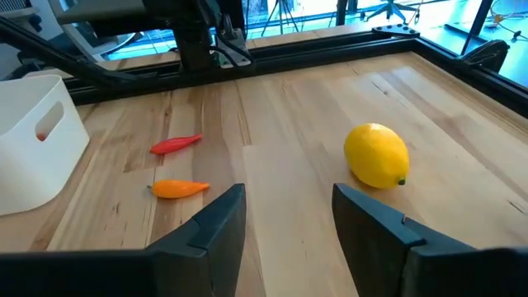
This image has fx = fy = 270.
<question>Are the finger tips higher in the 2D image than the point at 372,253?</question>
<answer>yes</answer>
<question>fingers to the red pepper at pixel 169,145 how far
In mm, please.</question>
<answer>231</answer>
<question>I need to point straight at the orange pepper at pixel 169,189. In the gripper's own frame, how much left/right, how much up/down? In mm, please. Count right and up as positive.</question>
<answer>-104, -68</answer>
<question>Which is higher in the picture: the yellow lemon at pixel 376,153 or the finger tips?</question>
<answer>the yellow lemon at pixel 376,153</answer>
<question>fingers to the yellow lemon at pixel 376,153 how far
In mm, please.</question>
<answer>139</answer>
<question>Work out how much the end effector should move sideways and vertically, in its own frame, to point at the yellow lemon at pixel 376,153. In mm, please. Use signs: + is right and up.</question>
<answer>79, -27</answer>
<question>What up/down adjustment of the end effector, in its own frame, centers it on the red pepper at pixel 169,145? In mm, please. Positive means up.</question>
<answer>-48</answer>
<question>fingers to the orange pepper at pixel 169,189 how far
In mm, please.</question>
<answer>176</answer>
